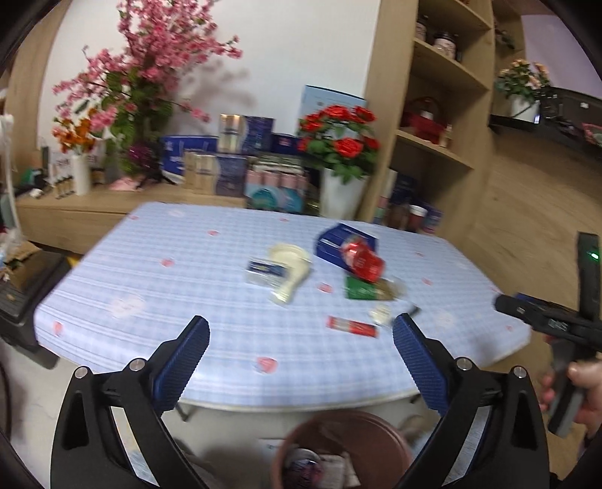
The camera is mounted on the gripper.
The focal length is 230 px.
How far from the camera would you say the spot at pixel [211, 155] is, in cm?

~79.6 cm

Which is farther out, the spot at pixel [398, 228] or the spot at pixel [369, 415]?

The spot at pixel [398, 228]

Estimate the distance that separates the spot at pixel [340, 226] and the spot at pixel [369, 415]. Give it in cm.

~47.5 cm

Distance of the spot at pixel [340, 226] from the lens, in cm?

~62.7 cm

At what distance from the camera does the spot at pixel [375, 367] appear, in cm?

~30.0 cm

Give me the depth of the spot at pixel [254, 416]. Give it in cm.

~58.9 cm

